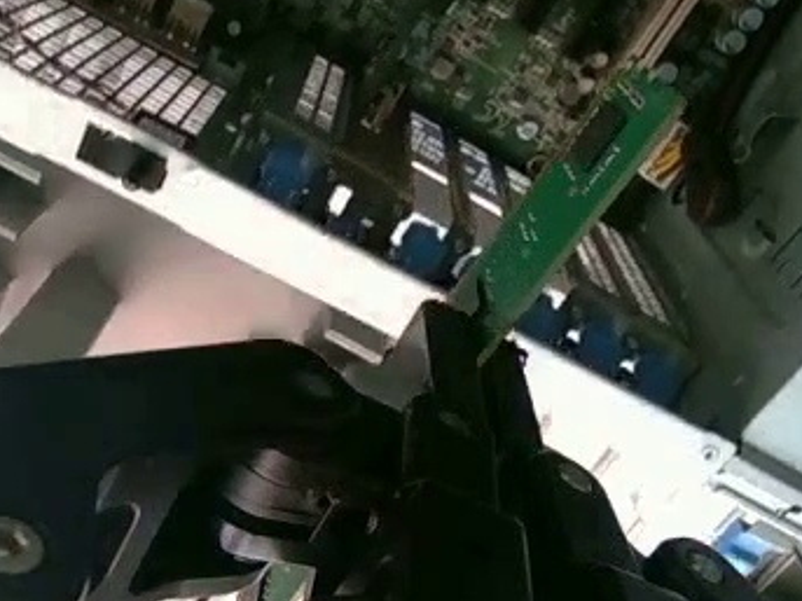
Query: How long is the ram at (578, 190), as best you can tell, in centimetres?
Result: 4.6
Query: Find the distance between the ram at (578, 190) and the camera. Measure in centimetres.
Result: 15.6
